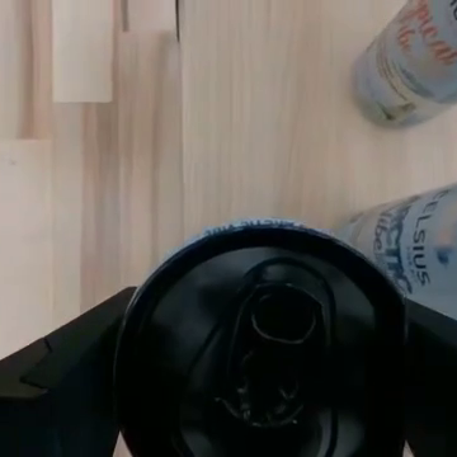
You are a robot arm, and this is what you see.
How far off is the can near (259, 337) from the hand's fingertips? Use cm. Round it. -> Estimated at 3 cm.
